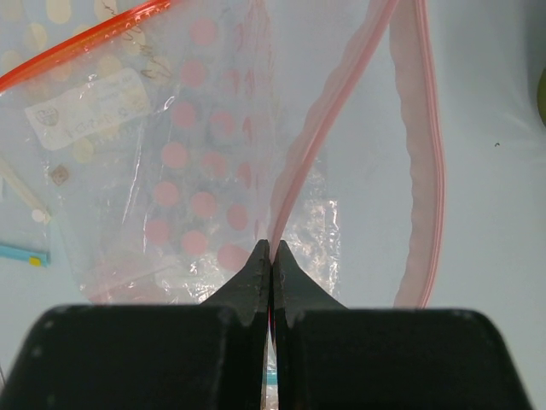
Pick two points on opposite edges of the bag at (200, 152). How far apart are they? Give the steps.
Actual span ≈ 43.4 cm
Edges: (37, 152), (441, 152)
Span in pixels = 441 − 37 = 404 px
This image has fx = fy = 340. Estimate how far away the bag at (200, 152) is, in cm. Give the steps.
Depth = focal length × actual span ÷ span in pixels = 340 × 43.4 ÷ 404 = 36.5 cm
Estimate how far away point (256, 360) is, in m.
0.058
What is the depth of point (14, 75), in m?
0.369
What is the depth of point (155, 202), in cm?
37.1
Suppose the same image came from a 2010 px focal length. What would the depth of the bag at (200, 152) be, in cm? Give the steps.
Depth = focal length × actual span ÷ span in pixels = 2010 × 43.4 ÷ 404 = 215.9 cm
